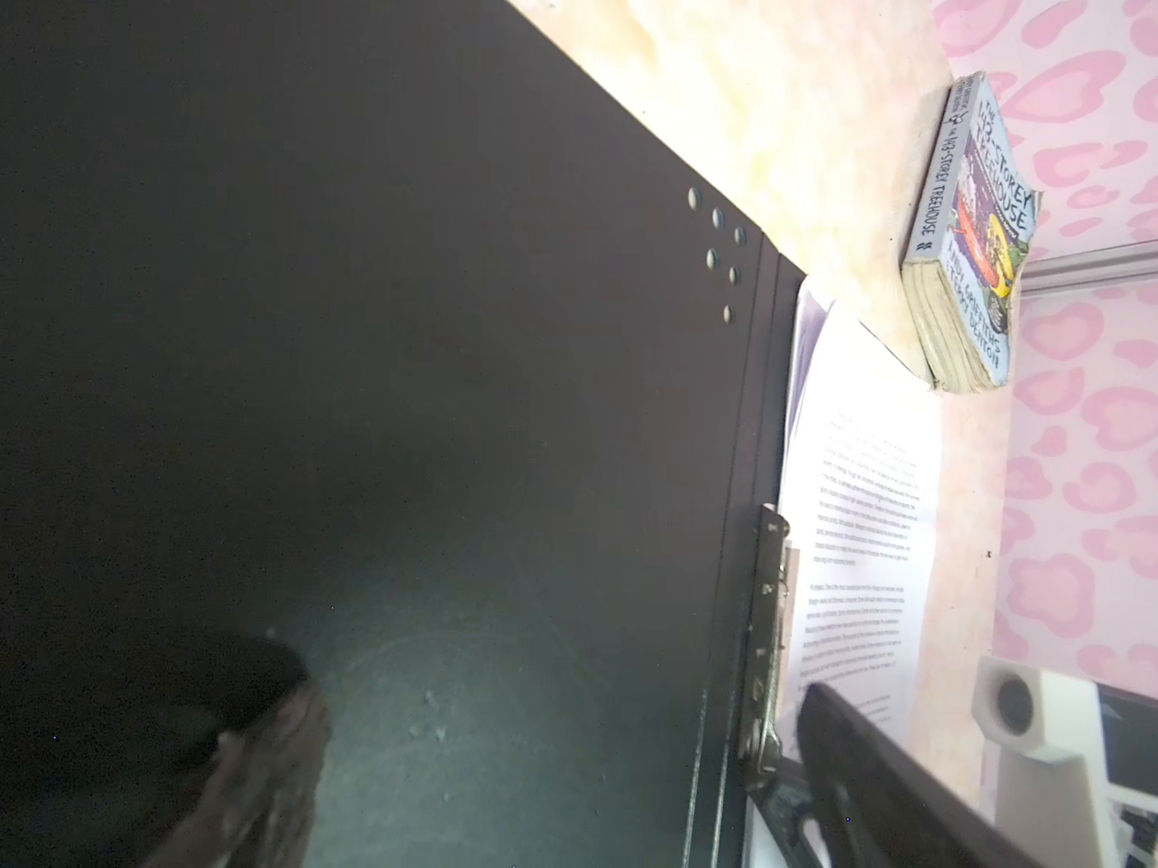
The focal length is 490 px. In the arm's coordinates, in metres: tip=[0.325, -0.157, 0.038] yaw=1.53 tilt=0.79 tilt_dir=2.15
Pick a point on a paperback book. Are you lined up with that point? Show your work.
Paperback book: pixel (970, 240)
Where the gripper would land if it went straight down: (467, 652)
Offset right in the image ≈ 0.394 m
Offset up in the image ≈ 0.169 m
Image right, in the arm's axes = (cos(yaw), sin(yaw)) = (cos(1.53), sin(1.53)) = (0.041, 0.999)
Image up, in the arm's axes = (-sin(yaw), cos(yaw)) = (-0.999, 0.041)
Move = offset right × image right + offset up × image up = 0.394 × (0.041, 0.999) + 0.169 × (-0.999, 0.041) = (-0.153, 0.401) m
Target = tip + move = (0.325, -0.157) + (-0.153, 0.401) = (0.172, 0.244) m
Distance to move = √((-0.153)² + 0.401²) = 0.429 m
Lined up (within 0.02 m)? 0.429 ≥ 0.02, so no
